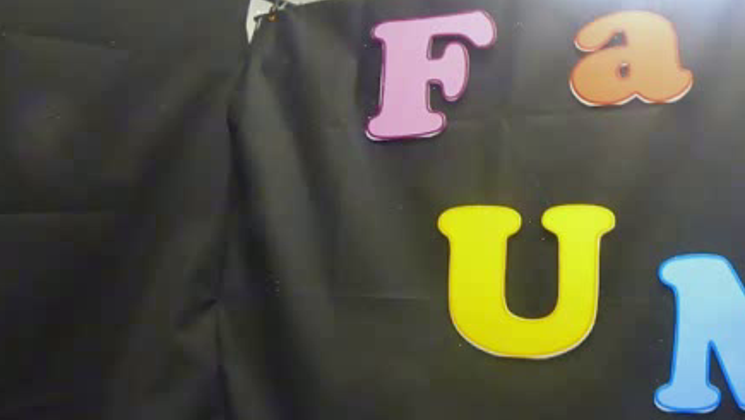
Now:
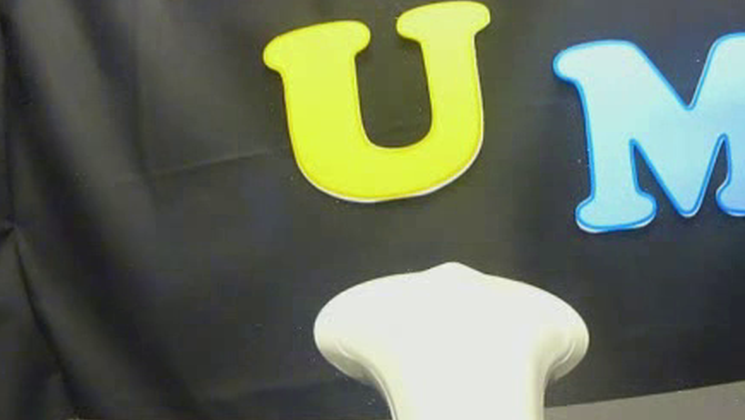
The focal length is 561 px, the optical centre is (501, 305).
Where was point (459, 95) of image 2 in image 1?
[581, 285]
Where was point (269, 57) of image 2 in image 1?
[442, 224]
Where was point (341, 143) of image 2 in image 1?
[486, 306]
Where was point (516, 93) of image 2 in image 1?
[626, 288]
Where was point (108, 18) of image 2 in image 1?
[320, 154]
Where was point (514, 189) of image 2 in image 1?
[612, 367]
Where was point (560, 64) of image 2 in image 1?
[665, 270]
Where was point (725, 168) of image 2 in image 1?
out of view
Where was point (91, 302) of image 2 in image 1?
[264, 376]
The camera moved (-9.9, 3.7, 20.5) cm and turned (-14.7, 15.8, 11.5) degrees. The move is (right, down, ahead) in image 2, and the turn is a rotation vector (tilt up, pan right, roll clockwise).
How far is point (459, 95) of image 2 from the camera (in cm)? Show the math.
In image 1: (581, 285)
Lens distortion: too large to triangulate
Depth ~ 71.8 cm
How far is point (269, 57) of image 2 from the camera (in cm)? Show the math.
In image 1: (442, 224)
Lens distortion: too large to triangulate
Depth ~ 65.5 cm
